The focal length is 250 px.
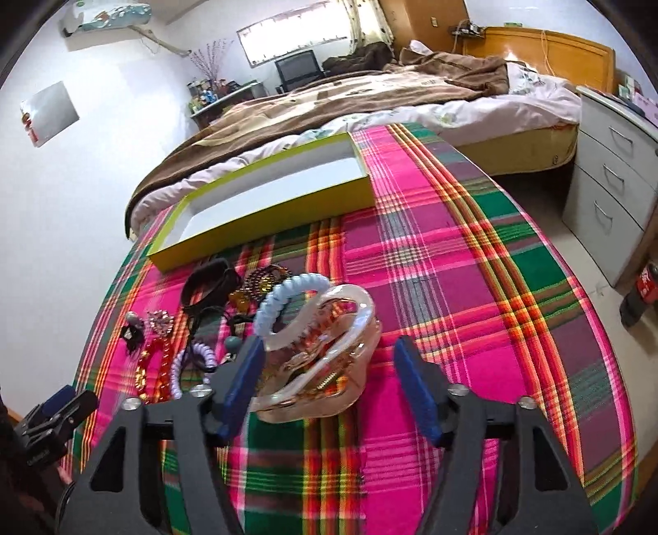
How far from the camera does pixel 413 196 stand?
0.228m

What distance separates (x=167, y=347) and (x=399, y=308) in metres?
0.198

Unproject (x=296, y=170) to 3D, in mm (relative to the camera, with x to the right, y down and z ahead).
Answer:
(-44, -150, 337)

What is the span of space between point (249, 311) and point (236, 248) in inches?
3.68

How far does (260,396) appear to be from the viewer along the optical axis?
115 millimetres

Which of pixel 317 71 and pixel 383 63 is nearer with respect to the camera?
pixel 383 63

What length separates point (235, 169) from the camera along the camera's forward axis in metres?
0.674

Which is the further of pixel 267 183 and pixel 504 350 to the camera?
pixel 267 183

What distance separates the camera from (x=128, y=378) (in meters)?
0.184

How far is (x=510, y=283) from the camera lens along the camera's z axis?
0.458ft

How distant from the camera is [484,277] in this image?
0.150m

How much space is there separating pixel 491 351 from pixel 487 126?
74.1 cm

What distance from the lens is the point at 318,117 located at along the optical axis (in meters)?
0.710

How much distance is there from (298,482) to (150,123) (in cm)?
243.5

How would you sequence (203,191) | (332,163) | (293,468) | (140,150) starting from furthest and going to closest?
(140,150)
(203,191)
(332,163)
(293,468)

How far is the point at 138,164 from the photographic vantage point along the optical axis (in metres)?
1.365

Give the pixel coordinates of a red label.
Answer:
(645, 293)

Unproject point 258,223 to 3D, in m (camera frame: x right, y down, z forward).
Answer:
(-0.067, -0.052, 0.239)
